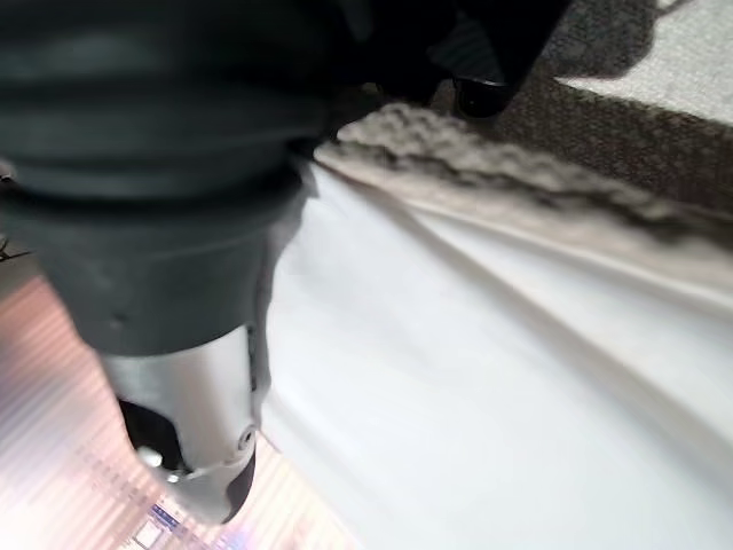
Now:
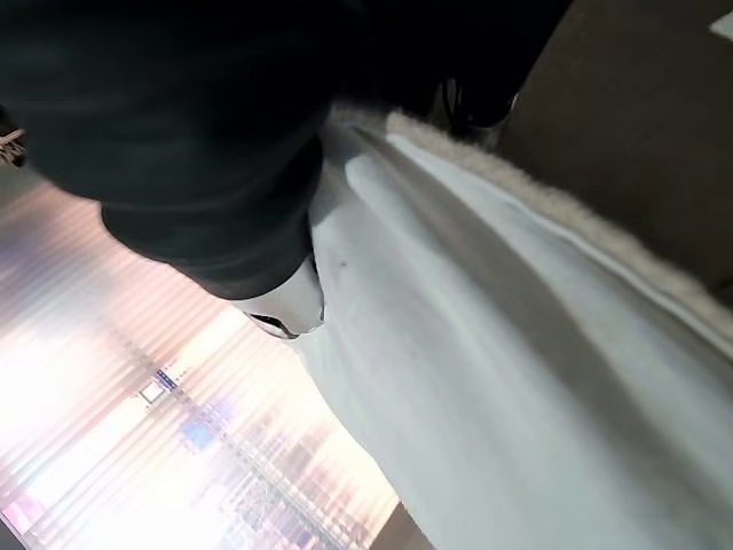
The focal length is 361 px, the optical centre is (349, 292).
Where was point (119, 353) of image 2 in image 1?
[105, 491]
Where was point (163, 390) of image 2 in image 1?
[161, 530]
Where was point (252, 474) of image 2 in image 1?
out of view
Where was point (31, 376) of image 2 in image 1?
[2, 538]
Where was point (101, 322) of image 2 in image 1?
[81, 456]
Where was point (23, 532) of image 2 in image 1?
out of view
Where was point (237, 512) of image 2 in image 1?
out of view
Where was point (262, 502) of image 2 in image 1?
out of view
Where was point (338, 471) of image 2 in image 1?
out of view
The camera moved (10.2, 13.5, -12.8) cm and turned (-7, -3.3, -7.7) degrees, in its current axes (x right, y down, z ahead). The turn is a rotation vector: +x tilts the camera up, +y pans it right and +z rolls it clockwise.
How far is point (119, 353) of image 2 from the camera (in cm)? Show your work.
In image 1: (105, 491)
Lens distortion: small
Without the rotation = (105, 491) rotated by (7, 3.3, 7.7) degrees = (126, 402)
Parallax in y = 402 - 353 = 49 px
Pixels from centre = 402 - 292 = 110 px
Depth = (focal length * move down - pixels from centre * move ahead) / parallax = (361 * 13.5 - 110 * (-12.8)) / 49 = (4873.5 - (-1408)) / 49 = 6281.5 / 49 = 128.2 cm
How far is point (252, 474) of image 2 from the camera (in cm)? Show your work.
In image 1: out of view, so can't triangulate
Depth by eye ~ 117.9 cm
